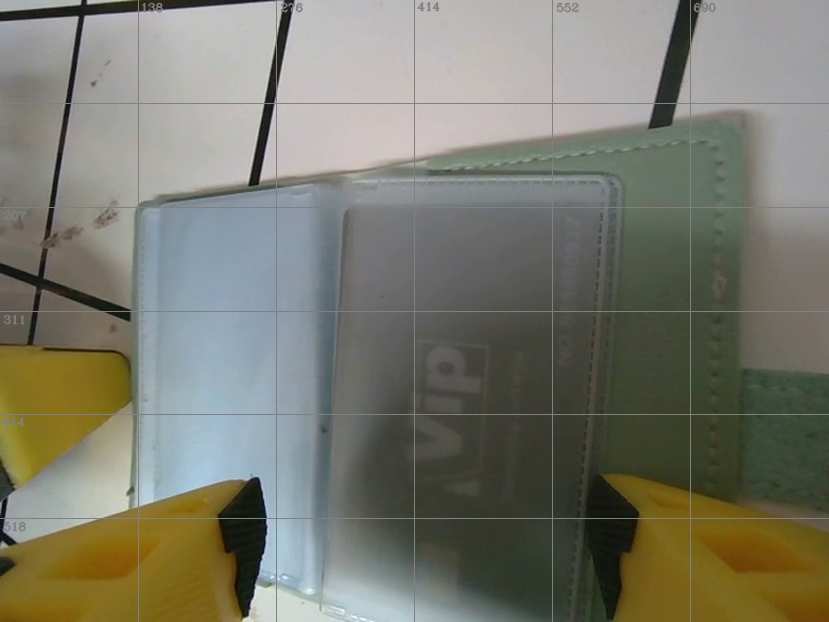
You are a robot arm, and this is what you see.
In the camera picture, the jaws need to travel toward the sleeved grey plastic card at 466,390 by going up.
